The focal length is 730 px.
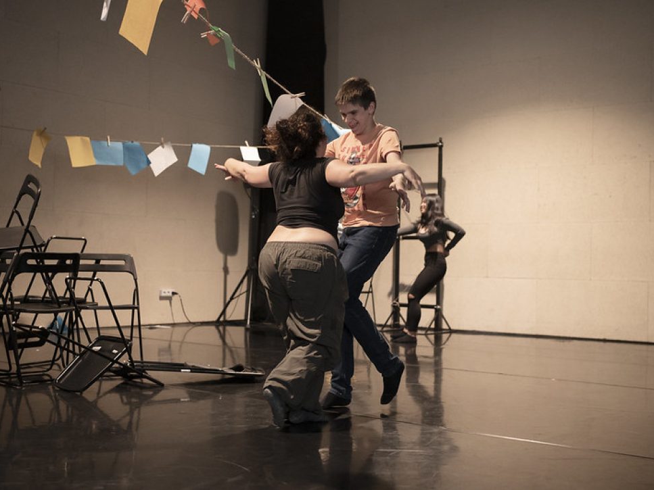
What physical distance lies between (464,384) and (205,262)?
4564 mm

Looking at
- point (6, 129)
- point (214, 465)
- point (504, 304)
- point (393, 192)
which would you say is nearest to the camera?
point (214, 465)

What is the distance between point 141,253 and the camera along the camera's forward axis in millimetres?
7304

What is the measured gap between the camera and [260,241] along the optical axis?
325 inches

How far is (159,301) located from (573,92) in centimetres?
460

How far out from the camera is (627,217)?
22.1 feet

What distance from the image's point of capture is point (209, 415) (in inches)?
117

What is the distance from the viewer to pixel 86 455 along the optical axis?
7.51ft

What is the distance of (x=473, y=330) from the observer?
7567 millimetres

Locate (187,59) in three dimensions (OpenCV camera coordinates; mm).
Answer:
(-1478, -1973, 7753)

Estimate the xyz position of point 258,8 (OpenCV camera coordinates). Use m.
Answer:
(-0.81, -2.77, 8.55)

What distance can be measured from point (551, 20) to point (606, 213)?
201 centimetres

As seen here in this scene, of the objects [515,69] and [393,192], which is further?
[515,69]

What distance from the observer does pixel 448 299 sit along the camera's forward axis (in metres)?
7.75

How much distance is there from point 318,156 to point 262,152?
5.20m

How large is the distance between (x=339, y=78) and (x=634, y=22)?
10.9ft

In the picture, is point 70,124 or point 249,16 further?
point 249,16

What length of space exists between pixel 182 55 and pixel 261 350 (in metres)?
3.77

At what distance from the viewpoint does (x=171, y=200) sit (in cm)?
759

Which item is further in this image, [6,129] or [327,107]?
[327,107]

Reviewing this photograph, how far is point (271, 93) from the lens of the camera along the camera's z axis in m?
8.51

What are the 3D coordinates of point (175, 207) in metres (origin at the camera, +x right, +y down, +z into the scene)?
(-1.58, -0.40, 7.63)

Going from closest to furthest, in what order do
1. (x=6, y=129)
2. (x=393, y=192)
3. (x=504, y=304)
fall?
(x=393, y=192), (x=6, y=129), (x=504, y=304)
